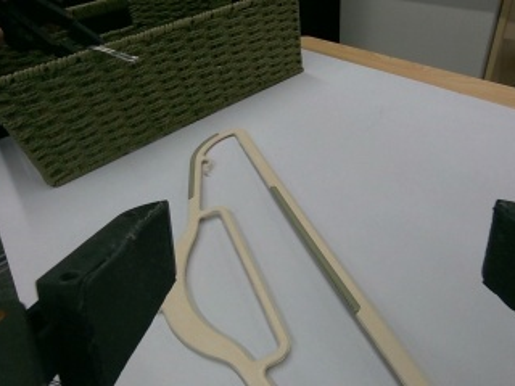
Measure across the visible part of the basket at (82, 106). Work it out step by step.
True size ≈ 36.9 cm
Edge pixels: (1, 124), (298, 21)
Size in the image = √((298 − 1)² + (124 − 21)²) = 314 px
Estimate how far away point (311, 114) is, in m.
0.441
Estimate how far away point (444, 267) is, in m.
0.254
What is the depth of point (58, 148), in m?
0.367
